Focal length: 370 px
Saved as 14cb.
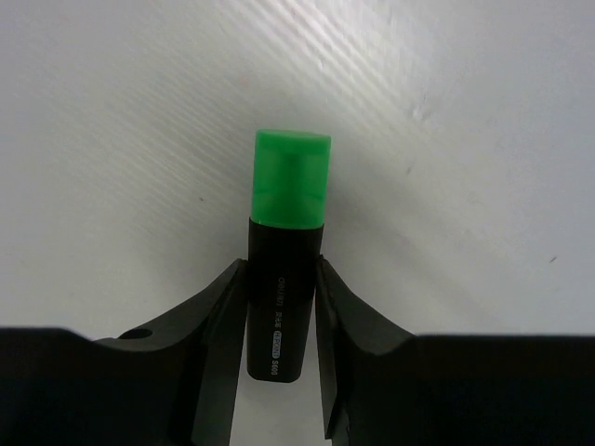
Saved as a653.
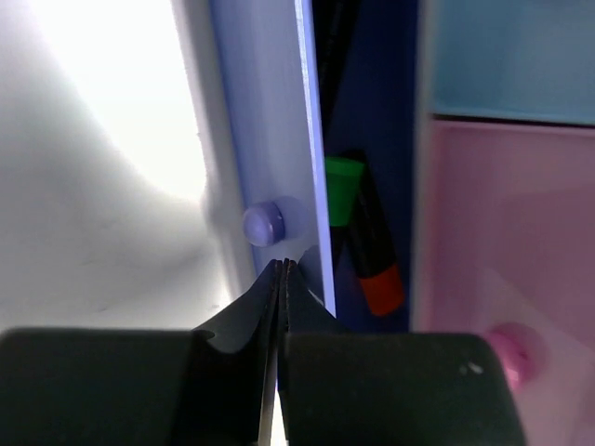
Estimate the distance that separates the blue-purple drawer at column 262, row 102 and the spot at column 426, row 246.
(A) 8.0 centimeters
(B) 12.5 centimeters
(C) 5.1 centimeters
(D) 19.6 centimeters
A
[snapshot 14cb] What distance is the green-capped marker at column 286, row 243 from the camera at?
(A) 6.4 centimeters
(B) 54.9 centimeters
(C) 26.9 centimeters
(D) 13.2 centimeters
D
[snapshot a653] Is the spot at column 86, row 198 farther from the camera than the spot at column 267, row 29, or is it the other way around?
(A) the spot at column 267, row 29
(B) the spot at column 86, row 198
B
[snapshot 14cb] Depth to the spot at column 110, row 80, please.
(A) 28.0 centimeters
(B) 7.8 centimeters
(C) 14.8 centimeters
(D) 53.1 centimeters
C
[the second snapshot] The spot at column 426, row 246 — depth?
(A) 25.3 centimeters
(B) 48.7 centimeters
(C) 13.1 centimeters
C
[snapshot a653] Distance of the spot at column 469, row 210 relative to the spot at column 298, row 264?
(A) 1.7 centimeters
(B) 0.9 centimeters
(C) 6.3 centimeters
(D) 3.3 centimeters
C
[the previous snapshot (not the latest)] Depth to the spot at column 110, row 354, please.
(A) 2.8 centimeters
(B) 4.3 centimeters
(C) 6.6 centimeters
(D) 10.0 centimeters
B
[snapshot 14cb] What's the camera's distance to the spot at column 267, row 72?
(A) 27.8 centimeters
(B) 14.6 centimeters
B
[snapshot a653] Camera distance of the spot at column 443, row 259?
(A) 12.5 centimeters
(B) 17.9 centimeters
A
